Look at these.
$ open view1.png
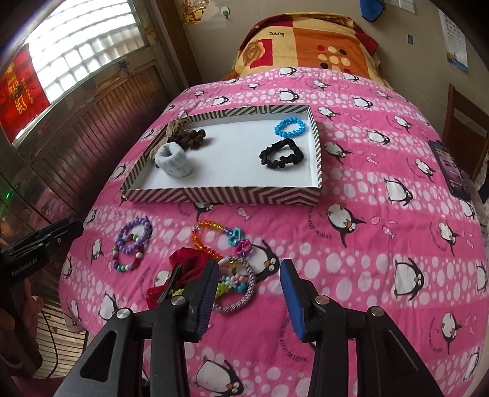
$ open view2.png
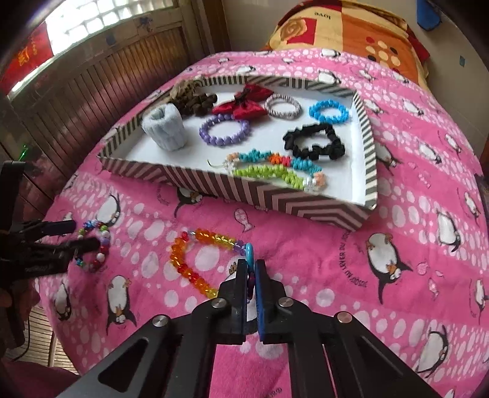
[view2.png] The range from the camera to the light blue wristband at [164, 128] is 18.5 centimeters.
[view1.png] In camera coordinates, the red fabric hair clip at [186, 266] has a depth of 20.4 centimeters.
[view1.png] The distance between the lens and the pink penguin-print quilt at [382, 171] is 24.2 centimeters.
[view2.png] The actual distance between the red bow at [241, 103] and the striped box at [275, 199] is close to 17.3 centimeters.
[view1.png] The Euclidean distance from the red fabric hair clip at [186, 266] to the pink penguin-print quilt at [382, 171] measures 32.0 centimeters.
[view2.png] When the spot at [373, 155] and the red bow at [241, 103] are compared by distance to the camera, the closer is the spot at [373, 155].
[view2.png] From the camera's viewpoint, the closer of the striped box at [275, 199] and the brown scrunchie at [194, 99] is the striped box.
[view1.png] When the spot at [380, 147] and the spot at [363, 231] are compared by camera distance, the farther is the spot at [380, 147].
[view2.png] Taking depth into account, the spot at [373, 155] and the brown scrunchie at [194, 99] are 26.2 centimeters apart.
